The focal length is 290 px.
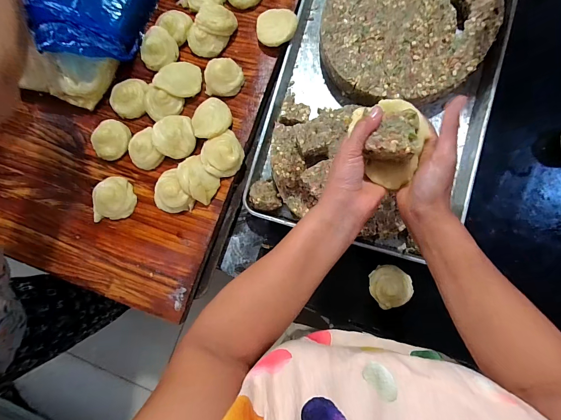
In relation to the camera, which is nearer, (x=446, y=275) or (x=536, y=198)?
(x=446, y=275)

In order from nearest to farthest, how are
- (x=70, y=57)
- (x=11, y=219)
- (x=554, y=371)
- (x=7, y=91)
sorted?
(x=554, y=371) < (x=7, y=91) < (x=70, y=57) < (x=11, y=219)

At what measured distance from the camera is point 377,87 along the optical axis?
554 mm

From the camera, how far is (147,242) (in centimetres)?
58.5

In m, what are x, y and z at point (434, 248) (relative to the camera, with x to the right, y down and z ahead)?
(0.169, 0.043, 0.321)

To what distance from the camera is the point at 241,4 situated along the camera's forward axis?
619mm

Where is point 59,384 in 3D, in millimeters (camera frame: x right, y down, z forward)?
(-1076, 852, 1424)

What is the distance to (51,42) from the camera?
54.3cm

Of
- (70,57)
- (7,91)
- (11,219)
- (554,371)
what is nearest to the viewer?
(554,371)

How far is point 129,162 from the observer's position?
614 mm

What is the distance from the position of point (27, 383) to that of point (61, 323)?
996 mm

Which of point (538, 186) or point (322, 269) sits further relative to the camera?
point (538, 186)

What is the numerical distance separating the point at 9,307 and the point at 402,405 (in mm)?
652

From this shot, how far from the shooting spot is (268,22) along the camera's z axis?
1.930ft

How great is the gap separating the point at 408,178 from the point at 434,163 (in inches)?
1.87

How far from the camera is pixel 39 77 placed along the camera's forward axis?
596 mm

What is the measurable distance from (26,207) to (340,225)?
67.5 cm

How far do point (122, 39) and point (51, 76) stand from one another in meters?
0.16

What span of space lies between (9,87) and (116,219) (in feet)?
0.89

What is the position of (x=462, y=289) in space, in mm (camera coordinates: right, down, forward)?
(192, 84, 308)

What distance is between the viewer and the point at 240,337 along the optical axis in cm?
28.8

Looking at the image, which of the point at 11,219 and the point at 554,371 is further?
the point at 11,219

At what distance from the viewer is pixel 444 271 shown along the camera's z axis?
1.048 feet
